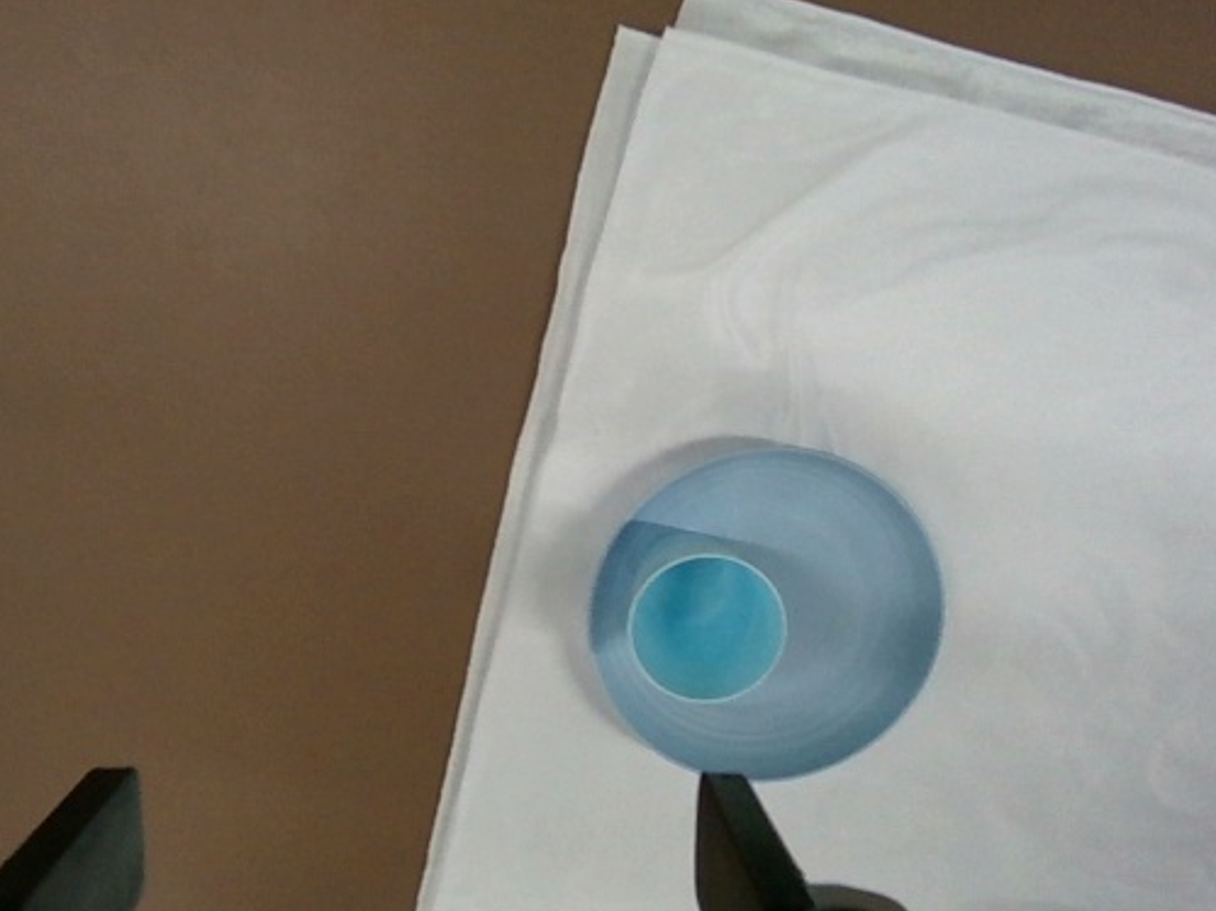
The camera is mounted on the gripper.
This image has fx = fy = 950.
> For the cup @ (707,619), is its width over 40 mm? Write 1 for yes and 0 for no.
1
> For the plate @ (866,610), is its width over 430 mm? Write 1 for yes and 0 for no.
0
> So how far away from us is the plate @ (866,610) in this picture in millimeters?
540
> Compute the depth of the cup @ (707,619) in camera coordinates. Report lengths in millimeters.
545
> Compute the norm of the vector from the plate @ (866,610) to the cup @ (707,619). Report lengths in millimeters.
90
